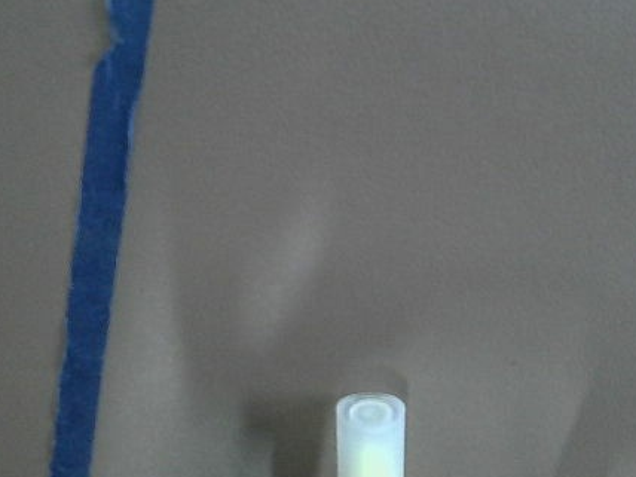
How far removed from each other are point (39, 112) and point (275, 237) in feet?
0.180

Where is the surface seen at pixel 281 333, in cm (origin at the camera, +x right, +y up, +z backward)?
(-0.8, -2.2, -15.7)

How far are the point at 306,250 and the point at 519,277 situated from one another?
0.047 metres

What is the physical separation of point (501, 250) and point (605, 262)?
0.075ft

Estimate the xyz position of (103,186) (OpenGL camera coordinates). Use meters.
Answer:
(-0.046, 0.011, -0.150)

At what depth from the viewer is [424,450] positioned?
16.4 centimetres

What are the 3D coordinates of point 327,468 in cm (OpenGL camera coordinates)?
(0.2, -5.6, -16.7)

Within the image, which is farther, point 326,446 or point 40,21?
point 326,446

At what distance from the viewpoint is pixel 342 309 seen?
15.4 centimetres

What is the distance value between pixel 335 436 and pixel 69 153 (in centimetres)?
8.8

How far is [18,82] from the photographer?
0.144 m

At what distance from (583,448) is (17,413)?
13.7cm

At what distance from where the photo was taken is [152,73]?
142 mm

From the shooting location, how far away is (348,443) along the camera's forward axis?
15.6cm

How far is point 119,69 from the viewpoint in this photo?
14.2cm

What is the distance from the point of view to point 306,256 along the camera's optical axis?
0.151m

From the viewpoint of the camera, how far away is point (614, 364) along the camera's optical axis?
15.3 centimetres

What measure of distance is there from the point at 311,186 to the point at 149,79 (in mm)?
39

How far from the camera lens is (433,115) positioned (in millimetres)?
140
